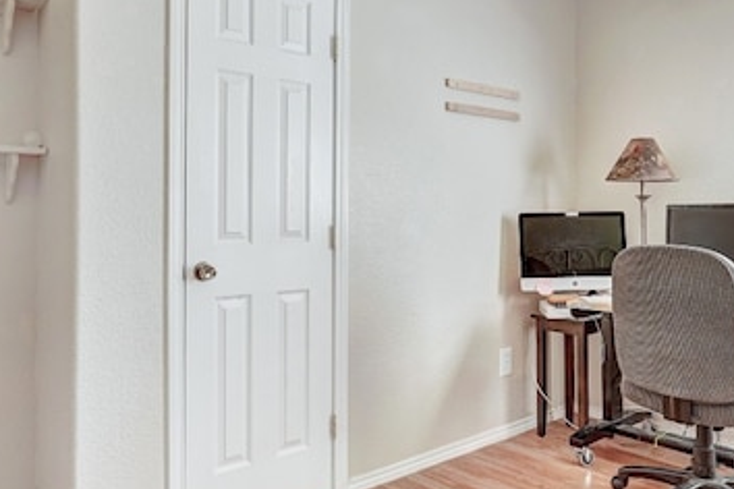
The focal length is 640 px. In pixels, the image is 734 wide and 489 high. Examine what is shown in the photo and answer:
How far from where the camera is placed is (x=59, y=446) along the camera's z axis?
210 cm

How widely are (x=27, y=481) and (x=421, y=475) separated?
1.54m

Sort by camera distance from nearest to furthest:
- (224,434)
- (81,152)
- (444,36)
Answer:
(81,152) < (224,434) < (444,36)

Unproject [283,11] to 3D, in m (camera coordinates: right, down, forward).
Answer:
(-0.31, -0.88, 2.40)

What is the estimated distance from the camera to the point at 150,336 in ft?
6.96

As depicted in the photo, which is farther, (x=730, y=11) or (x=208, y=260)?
(x=730, y=11)

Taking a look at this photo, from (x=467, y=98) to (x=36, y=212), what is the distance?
1.92m

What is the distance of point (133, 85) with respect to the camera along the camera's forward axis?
2057mm

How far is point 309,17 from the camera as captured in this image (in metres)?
2.48

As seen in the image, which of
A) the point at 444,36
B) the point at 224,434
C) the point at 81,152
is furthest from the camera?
the point at 444,36

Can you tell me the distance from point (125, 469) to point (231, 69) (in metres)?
1.38

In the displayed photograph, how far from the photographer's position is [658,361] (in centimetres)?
229

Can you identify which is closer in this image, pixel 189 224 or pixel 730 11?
pixel 189 224

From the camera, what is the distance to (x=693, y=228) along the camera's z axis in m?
2.92

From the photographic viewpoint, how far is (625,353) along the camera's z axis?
2.41m

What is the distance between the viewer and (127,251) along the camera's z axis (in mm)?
2064

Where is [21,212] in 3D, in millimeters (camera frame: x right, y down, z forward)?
(-1221, -118, 2306)

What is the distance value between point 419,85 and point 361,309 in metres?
1.03

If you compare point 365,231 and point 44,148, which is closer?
point 44,148

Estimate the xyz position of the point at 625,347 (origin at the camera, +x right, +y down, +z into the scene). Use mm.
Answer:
(972, 383, 2404)

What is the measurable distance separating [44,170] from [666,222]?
275cm

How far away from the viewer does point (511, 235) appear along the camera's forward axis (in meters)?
3.30

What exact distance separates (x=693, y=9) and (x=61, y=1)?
9.31 ft
